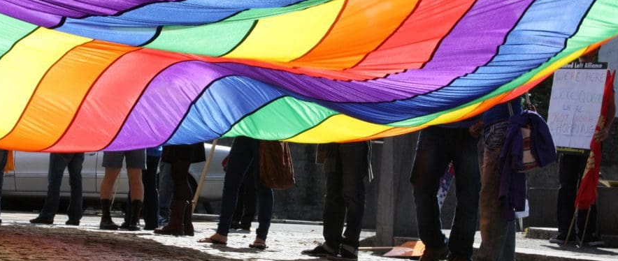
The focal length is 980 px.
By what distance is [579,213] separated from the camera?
32.2 feet

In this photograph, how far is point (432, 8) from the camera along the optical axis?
20.3 ft

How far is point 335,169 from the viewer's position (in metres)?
8.33

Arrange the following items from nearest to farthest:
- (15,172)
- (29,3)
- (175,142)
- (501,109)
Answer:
(29,3)
(501,109)
(175,142)
(15,172)

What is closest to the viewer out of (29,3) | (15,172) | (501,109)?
(29,3)

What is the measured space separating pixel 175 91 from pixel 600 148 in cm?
428

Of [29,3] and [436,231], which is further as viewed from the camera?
[436,231]

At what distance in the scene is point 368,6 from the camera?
632 centimetres

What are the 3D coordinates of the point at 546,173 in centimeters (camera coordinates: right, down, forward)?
(409, 74, 1699)

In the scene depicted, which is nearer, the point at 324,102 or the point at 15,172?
the point at 324,102

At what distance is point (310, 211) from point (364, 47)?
11.2 m

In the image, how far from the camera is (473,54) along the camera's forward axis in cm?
660

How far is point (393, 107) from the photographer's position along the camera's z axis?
292 inches

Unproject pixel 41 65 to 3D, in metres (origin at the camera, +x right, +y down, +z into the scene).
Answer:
(-2.10, -0.51, 7.71)

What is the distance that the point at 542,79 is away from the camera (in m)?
7.43

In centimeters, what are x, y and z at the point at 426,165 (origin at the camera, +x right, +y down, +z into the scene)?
(87, 26, 729)

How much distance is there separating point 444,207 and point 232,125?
8.68 m

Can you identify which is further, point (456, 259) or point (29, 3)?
point (456, 259)

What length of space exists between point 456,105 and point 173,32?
7.25 ft

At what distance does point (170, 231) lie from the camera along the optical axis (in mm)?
9764

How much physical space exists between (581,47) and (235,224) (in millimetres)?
6344

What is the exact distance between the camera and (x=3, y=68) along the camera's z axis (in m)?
7.60

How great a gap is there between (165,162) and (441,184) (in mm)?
2791
